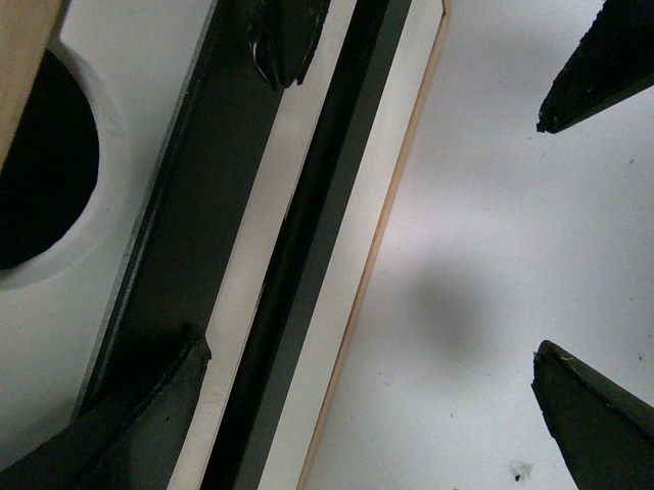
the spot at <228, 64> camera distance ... 8.4 centimetres.
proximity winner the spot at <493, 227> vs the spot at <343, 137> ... The spot at <343, 137>.
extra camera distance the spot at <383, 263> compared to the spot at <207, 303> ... 14.4 centimetres.
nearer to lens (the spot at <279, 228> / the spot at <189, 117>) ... The spot at <189, 117>.
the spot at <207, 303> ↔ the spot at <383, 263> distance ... 15.7 centimetres.
